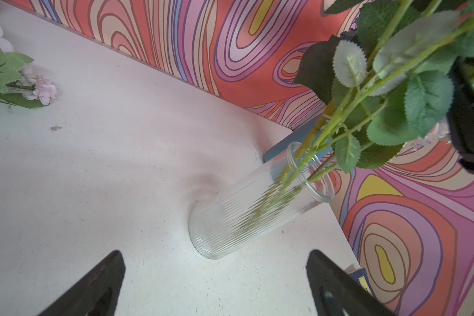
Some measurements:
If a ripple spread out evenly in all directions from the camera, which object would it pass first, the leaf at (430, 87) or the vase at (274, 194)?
The leaf.
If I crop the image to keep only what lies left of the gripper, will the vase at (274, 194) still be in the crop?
No.
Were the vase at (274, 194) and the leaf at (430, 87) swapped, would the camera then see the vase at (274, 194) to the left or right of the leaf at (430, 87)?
Right.
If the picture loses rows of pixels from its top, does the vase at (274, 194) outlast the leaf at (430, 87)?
Yes.
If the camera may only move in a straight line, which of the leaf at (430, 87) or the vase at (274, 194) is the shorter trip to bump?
The leaf.
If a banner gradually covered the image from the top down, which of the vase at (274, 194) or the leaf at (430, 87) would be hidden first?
The leaf.
